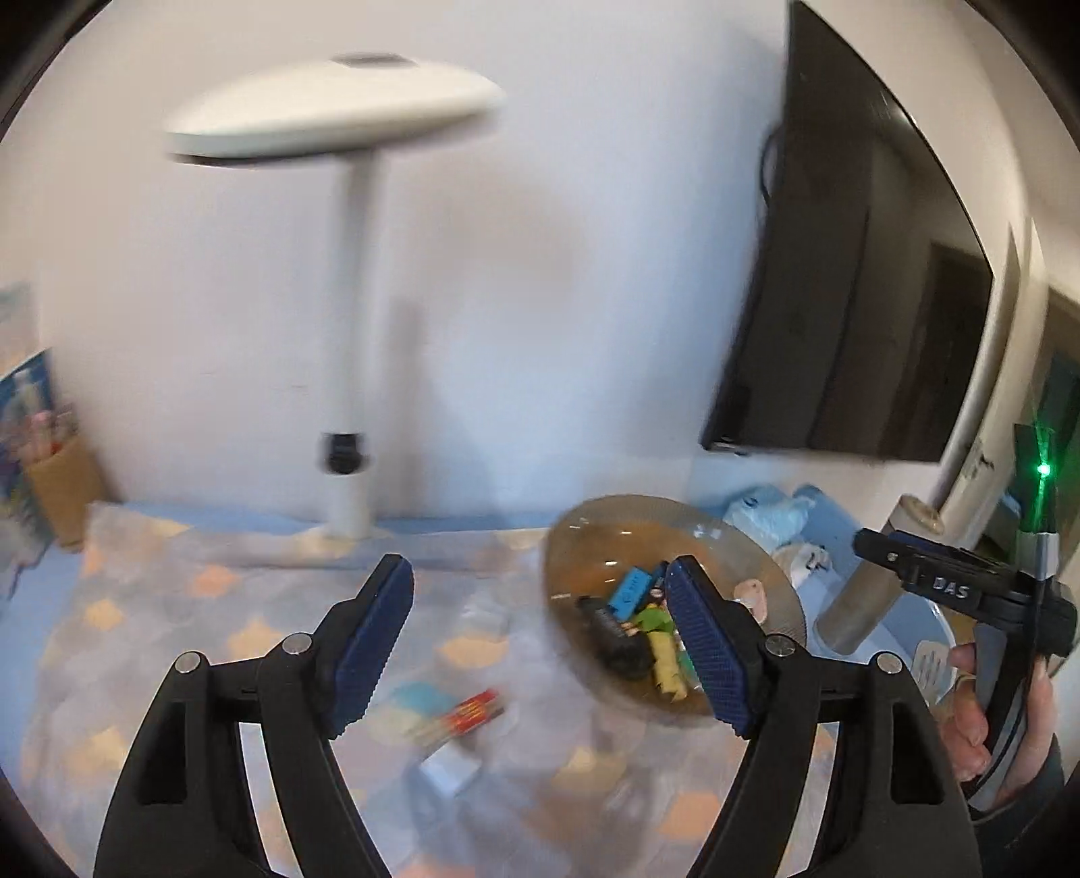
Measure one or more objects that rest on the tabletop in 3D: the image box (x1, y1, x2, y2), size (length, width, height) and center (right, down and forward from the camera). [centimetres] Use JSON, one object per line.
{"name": "white cube", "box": [420, 740, 482, 798], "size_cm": [3.1, 2.8, 2.6], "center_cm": [-5.9, 21.9, 20.5]}

